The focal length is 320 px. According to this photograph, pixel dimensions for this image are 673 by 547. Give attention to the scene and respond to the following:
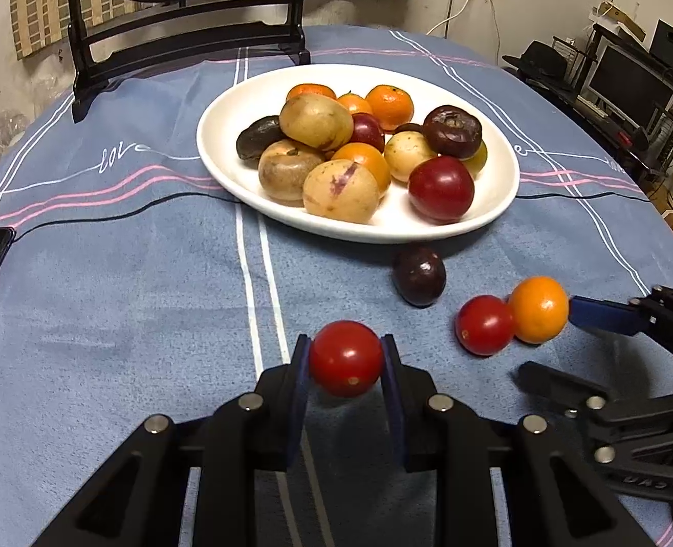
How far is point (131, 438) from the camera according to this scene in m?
0.06

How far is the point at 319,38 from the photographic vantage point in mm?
449

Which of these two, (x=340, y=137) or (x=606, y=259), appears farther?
(x=606, y=259)

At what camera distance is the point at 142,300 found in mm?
151

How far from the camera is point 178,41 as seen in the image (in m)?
0.33

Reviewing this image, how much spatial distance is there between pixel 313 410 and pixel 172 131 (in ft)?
0.88

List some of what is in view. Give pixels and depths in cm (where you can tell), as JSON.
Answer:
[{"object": "small red tomato", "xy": [346, 366], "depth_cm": 10.0}, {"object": "orange", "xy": [538, 308], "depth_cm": 13.7}, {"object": "monitor", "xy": [630, 87]}, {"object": "dark wooden stand", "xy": [180, 36], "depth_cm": 32.1}]

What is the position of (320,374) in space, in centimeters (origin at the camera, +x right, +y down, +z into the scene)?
(-0.5, 3.4, 10.3)

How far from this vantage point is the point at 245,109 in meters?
0.24

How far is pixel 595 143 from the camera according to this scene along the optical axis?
0.35m

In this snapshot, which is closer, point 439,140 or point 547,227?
point 439,140

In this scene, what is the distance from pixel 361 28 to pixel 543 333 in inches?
25.50

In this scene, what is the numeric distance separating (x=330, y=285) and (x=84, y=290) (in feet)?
0.51

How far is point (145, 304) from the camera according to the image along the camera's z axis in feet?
0.49

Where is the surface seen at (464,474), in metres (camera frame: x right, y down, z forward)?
(0.027, 0.043, 0.052)

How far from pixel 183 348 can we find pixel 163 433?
84 millimetres

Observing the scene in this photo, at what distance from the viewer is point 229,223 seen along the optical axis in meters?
0.17

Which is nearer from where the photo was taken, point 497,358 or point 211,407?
point 211,407
